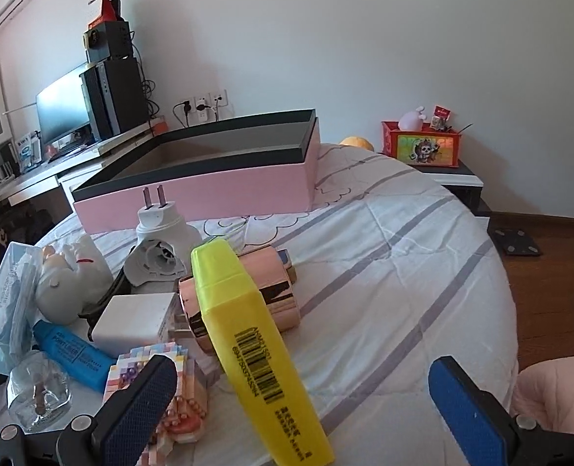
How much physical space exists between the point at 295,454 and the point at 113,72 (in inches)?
59.32

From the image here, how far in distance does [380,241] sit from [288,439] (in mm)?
158

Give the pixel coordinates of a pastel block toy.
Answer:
(174, 404)

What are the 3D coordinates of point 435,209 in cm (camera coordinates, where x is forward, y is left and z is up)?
(24.4, -13.0, 2.4)

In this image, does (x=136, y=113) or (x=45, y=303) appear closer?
(x=45, y=303)

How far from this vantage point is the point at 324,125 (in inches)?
54.87

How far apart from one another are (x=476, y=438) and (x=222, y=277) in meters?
0.109

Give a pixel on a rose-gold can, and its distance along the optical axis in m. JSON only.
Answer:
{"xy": [277, 296], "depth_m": 0.141}

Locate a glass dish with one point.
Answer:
(39,394)

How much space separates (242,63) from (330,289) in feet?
4.634

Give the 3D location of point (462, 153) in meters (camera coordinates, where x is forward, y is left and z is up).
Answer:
(1.342, -0.892, 0.439)

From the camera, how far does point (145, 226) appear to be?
202 mm

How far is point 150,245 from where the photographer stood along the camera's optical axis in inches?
8.13

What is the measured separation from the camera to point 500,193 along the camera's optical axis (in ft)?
4.600

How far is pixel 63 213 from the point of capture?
1897 mm

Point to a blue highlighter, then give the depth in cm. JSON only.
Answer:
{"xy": [71, 355], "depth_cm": 14.0}

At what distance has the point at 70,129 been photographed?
134.4cm

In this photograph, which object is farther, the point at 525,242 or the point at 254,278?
the point at 525,242

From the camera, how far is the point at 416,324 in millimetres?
143

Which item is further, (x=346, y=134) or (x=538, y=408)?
(x=346, y=134)

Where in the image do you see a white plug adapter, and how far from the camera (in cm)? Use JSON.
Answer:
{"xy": [159, 227], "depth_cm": 19.9}

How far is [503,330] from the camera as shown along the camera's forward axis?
130mm

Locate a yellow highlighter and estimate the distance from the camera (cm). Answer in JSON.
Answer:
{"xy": [257, 355], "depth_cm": 10.4}
